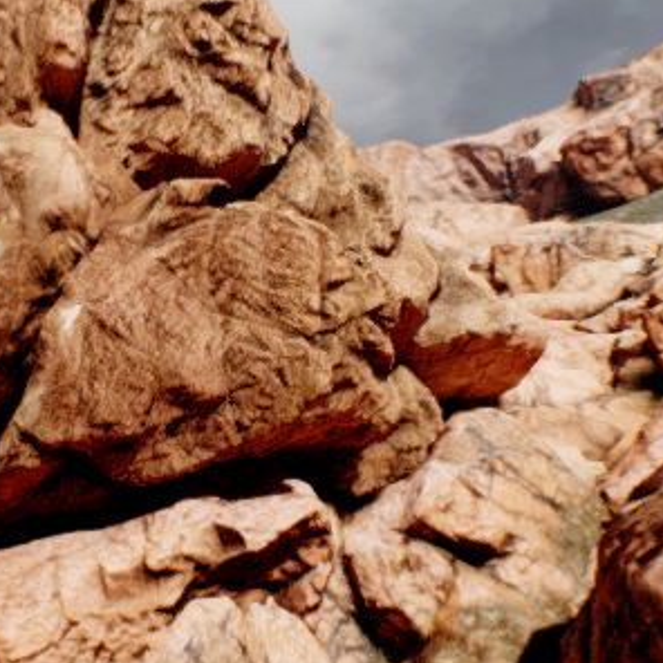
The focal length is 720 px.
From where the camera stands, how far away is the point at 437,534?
92.6ft

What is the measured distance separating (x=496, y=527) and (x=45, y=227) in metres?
19.6

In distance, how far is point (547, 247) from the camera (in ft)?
231

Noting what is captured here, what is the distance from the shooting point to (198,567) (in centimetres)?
2342

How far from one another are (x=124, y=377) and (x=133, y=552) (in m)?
5.52

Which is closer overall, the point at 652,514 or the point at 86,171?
the point at 652,514

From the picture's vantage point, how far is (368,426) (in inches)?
1194

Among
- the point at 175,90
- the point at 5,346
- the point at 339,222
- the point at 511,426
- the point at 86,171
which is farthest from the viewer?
the point at 511,426

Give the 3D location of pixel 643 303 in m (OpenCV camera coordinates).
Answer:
(17.73, -1.72, 45.18)

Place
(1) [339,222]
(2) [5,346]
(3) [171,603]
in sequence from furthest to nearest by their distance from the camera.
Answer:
(1) [339,222] > (3) [171,603] > (2) [5,346]

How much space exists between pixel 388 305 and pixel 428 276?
11.0 ft

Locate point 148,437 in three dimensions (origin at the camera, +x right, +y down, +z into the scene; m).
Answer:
(-5.97, 3.42, 22.58)

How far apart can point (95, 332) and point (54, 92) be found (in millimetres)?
9769

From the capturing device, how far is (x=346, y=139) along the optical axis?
31.7 m

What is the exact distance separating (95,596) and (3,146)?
46.4ft

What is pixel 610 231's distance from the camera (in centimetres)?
6865

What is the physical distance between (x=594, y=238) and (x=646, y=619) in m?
63.9

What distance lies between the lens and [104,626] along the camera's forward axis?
21010 mm

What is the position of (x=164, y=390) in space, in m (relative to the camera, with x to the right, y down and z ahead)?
(-5.40, 1.87, 22.33)

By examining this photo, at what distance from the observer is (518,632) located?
83.1 feet

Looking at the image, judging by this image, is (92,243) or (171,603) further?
(92,243)

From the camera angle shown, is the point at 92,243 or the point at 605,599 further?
the point at 92,243

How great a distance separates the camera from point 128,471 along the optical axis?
22.9 meters
